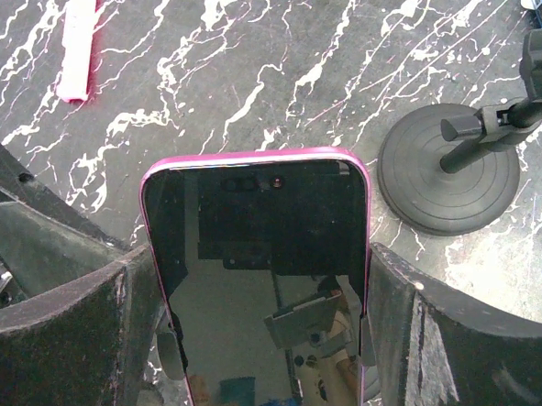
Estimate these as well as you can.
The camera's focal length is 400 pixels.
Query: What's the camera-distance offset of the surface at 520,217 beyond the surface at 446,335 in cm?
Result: 24
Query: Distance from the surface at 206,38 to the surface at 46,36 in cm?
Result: 18
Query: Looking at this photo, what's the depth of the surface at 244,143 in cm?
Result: 37
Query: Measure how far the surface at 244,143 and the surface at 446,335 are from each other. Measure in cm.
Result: 31
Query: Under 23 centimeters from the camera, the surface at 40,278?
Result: yes
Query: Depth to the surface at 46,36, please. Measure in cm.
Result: 43
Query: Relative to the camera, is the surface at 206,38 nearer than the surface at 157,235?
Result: no
